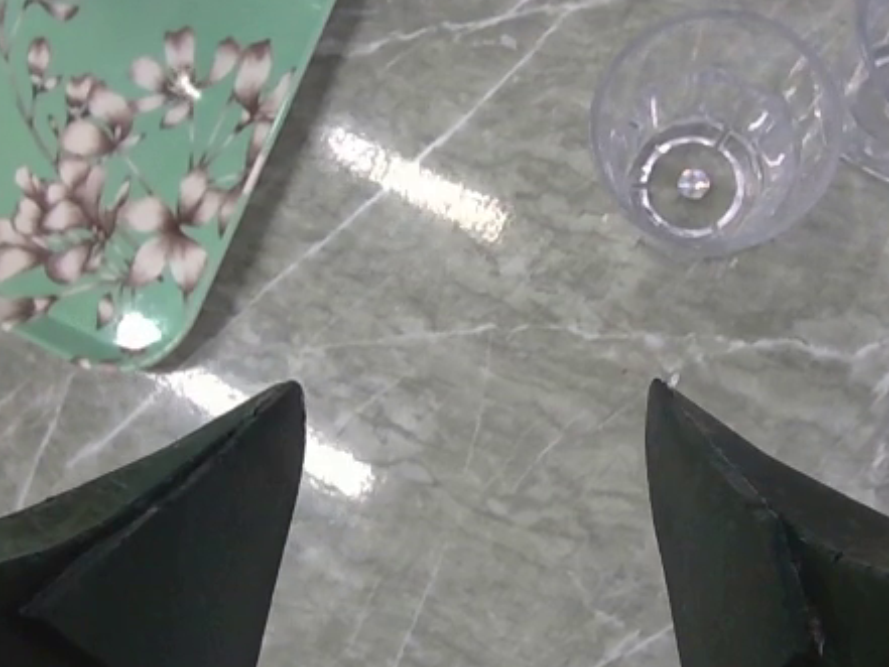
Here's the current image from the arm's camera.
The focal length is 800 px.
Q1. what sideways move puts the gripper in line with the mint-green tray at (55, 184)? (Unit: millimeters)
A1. Left 222mm

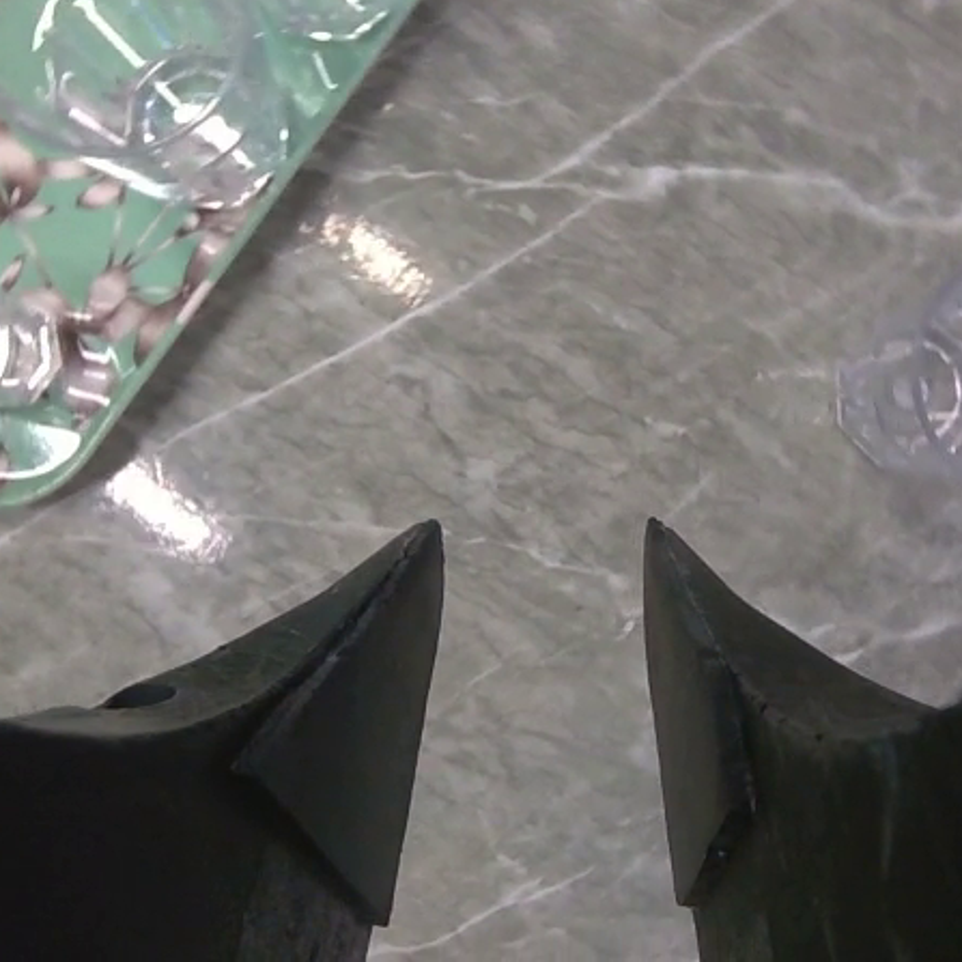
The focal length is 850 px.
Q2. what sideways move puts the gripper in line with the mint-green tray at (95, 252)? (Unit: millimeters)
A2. Left 183mm

